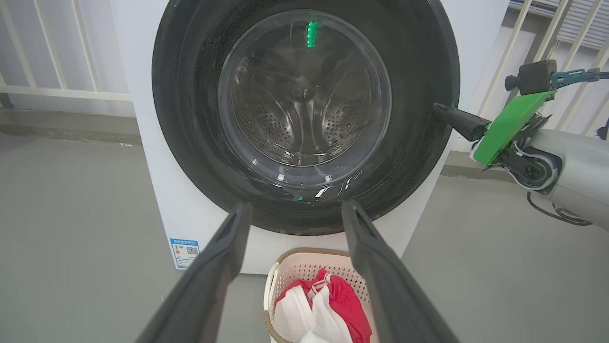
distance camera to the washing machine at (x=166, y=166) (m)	0.46
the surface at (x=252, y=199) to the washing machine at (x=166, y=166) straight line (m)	0.19
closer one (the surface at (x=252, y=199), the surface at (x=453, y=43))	surface at (x=453, y=43)
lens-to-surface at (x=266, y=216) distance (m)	0.49
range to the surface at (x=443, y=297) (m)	0.66
